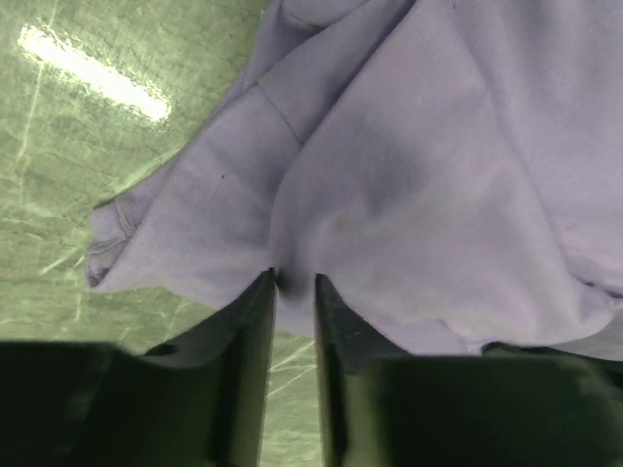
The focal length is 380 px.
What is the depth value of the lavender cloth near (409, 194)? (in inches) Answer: Around 6.4 inches
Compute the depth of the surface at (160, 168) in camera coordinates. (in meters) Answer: Around 0.159 meters
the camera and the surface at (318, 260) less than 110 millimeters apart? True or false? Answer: False
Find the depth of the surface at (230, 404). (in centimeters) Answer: Around 8.4 centimeters
